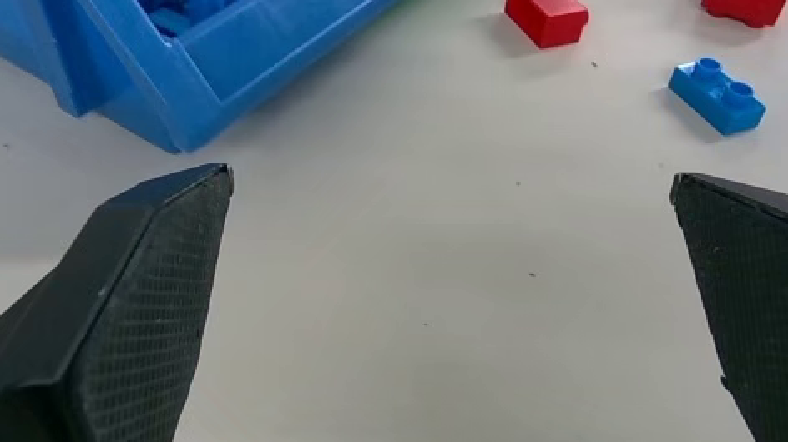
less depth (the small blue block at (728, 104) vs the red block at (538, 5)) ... the small blue block
